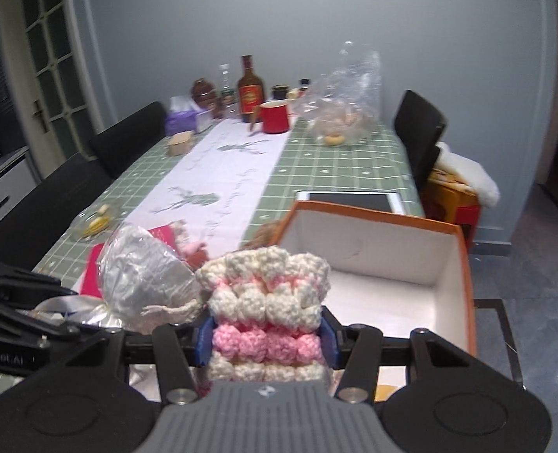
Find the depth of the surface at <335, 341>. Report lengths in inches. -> 3.8 inches.
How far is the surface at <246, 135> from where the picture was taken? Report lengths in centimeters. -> 89.5 centimeters.
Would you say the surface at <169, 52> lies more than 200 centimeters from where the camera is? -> No.
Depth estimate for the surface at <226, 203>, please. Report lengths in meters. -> 0.592 meters.
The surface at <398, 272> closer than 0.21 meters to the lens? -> No.
